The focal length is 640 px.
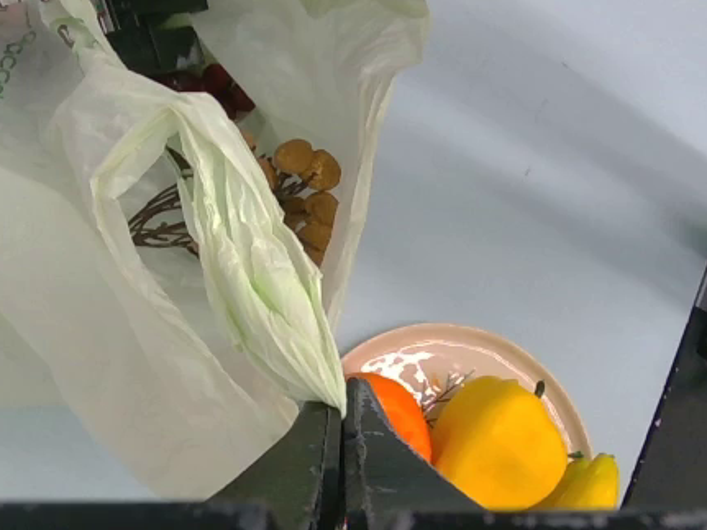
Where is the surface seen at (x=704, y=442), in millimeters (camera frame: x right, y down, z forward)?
(249, 126, 460)

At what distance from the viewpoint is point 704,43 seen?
57.1cm

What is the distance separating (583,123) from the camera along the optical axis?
517 millimetres

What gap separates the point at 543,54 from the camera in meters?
0.527

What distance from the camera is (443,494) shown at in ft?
0.280

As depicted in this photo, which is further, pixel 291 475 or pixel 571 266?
pixel 571 266

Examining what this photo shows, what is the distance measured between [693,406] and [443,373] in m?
0.193

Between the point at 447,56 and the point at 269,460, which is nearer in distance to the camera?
the point at 269,460

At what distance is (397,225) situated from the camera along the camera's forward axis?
17.92 inches

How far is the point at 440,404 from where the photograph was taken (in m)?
0.418

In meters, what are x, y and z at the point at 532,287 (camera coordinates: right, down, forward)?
(0.125, 0.016, 0.466)

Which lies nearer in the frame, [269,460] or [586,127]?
[269,460]

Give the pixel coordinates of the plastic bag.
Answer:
[18,283]

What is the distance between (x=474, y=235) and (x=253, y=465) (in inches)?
15.22

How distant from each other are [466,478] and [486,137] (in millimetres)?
255

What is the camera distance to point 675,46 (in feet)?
1.846

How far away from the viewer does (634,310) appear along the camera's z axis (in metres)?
0.480

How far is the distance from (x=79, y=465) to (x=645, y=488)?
1.201ft
